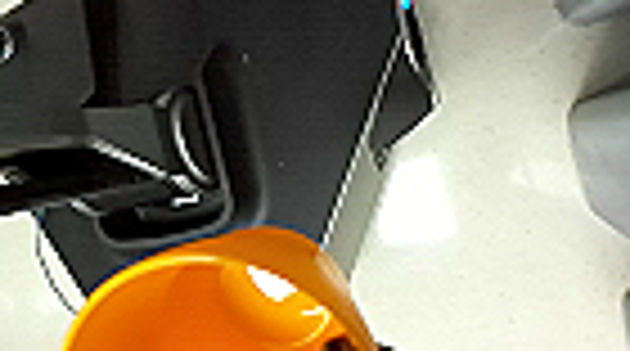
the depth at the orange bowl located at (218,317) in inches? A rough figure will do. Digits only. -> 7
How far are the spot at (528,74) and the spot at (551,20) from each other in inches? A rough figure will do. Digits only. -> 3
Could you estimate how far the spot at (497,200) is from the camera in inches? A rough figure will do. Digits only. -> 28
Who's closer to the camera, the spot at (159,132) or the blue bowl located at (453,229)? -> Blue bowl not found.
